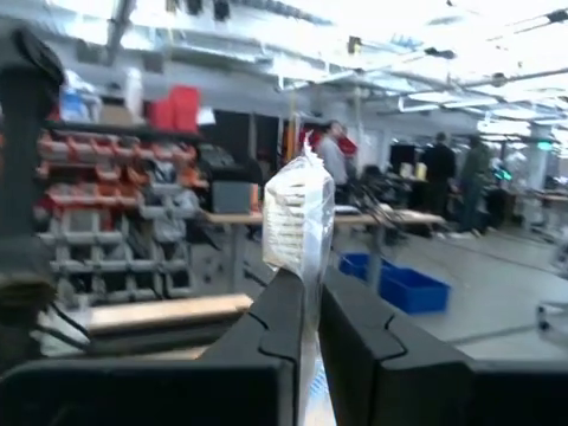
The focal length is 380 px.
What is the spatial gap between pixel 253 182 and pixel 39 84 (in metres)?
1.866

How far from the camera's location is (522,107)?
5461 millimetres

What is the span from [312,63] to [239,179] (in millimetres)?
3488

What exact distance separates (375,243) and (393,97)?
317.5 centimetres

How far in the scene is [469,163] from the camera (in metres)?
5.239

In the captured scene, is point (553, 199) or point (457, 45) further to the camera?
point (553, 199)

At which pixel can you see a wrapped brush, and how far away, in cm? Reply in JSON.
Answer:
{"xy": [301, 225], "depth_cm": 9.8}

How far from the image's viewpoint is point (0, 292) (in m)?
0.432

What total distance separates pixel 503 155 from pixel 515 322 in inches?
132.07

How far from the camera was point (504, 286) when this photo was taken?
3.795 meters

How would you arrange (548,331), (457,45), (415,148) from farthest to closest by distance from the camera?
1. (415,148)
2. (457,45)
3. (548,331)

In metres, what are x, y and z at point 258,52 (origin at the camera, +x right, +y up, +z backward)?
(-0.327, 2.024, -4.813)

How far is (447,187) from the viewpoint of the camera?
519.6 centimetres

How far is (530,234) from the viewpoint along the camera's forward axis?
5.555 meters

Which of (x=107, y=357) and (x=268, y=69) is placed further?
(x=268, y=69)

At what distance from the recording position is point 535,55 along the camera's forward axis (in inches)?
186.46

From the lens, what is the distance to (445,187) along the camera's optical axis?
204.14 inches

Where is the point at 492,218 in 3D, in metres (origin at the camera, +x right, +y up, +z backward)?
(3.002, -0.077, -5.596)
